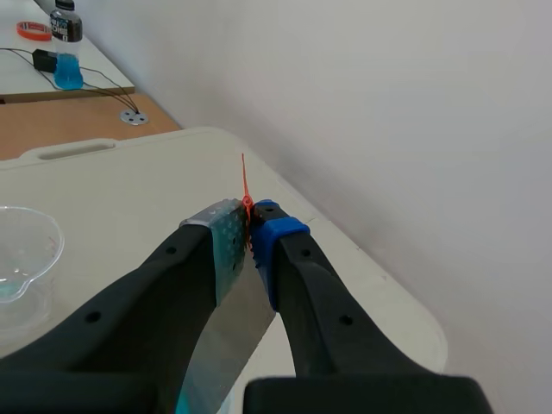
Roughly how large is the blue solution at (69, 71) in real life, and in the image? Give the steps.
Physical span: about 9.0 cm
Edges: (69, 53), (69, 89)
Span in the image = 89 - 53 = 36 px
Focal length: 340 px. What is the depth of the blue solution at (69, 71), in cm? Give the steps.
Depth = focal length * physical span / span in the image = 340 * 9.0 / 36 = 85.0 cm
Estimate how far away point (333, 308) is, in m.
0.068
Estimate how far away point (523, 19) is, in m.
0.421
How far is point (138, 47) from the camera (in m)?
0.983
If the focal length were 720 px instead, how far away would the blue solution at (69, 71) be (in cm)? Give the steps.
Depth = focal length * physical span / span in the image = 720 * 9.0 / 36 = 180.0 cm
